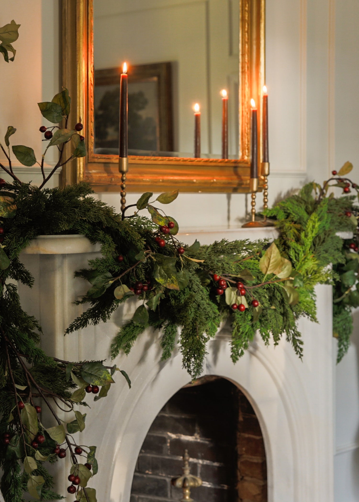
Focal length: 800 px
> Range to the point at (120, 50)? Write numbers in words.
Two hundred twenty-five centimetres.
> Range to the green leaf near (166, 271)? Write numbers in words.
One hundred eighty-three centimetres.
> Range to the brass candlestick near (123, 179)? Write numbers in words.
Two hundred thirteen centimetres.
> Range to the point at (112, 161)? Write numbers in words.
Two hundred twenty-five centimetres.
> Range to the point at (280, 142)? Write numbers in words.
Two hundred seventy-three centimetres.
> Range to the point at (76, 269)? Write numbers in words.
One hundred ninety-three centimetres.
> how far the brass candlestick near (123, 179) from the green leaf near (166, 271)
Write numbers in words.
Forty centimetres.
